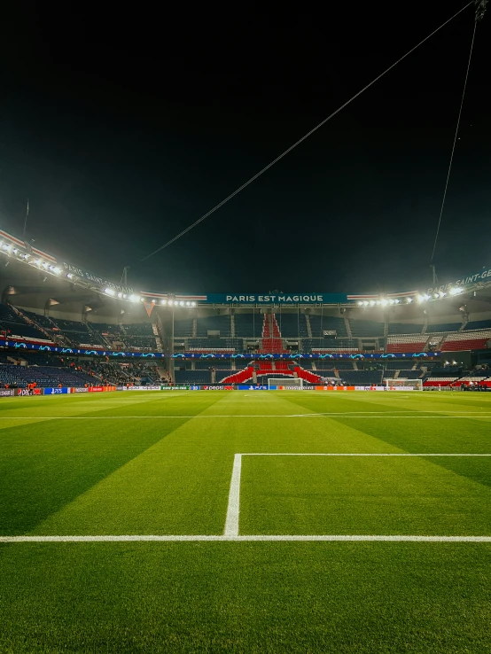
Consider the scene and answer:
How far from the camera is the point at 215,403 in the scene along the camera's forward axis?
57.2 feet

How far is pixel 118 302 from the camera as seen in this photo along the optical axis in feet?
178

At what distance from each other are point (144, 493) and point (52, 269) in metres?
36.3

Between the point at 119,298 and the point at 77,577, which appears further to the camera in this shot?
the point at 119,298

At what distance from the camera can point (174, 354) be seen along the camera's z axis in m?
58.8

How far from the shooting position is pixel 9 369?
3744 centimetres

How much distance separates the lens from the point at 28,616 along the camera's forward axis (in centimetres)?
173

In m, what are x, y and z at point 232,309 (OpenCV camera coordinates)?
(-2.60, -3.50, 67.50)

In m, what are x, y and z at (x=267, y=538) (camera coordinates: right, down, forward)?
(0.17, 1.63, 2.56)

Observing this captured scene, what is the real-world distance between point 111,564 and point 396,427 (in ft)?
25.9

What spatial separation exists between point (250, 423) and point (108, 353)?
4829cm

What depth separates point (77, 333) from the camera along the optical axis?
52375 mm

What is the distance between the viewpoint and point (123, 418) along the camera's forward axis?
10.6 meters

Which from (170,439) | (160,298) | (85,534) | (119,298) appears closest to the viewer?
(85,534)

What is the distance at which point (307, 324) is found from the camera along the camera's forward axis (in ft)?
219

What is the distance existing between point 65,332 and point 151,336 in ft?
49.4

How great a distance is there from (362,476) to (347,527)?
165 centimetres

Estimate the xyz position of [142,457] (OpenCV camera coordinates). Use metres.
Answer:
(-1.67, 2.11, 5.38)

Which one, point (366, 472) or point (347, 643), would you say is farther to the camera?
point (366, 472)

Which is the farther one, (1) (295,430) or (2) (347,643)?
(1) (295,430)

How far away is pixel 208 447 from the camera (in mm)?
6074

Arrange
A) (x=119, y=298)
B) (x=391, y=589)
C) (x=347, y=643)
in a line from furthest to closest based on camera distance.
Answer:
(x=119, y=298) > (x=391, y=589) > (x=347, y=643)

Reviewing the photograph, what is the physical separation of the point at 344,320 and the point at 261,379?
23.1m
